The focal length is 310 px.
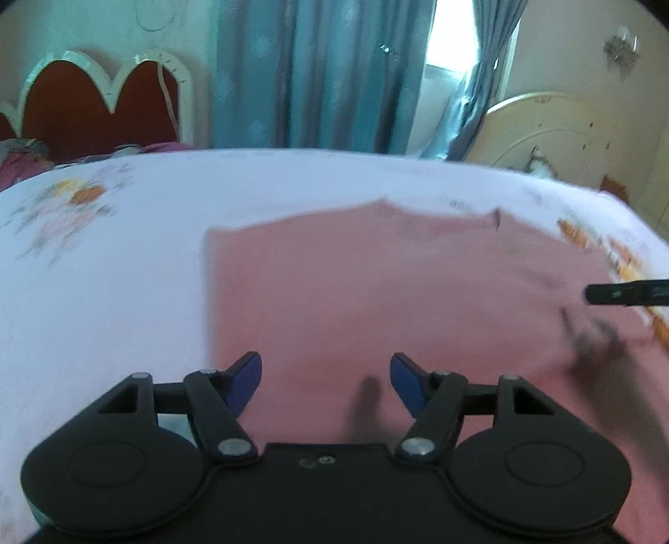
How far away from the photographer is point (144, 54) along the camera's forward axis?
33.09 inches

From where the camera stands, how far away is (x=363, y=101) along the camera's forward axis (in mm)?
1086

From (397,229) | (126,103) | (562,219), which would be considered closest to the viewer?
(397,229)

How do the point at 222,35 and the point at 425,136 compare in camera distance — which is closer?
the point at 222,35

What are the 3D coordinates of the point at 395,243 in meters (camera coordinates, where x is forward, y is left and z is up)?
(0.247, -0.056, 0.032)

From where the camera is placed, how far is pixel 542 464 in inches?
1.80

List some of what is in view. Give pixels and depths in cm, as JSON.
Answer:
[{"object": "pink garment", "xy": [376, 301], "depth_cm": 19.0}]

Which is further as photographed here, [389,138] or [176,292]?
[389,138]

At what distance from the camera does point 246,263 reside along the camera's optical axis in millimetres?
207

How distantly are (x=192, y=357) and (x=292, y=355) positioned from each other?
2.05 inches

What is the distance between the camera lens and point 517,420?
62 millimetres

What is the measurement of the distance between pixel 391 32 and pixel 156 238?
1.193 m

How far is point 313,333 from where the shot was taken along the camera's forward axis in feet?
0.542

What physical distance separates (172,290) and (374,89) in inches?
46.59

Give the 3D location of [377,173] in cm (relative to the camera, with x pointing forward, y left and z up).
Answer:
(38.0, -6.5, 14.1)

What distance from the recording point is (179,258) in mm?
207

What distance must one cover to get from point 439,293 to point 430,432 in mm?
150

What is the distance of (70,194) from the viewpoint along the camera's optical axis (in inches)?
10.97
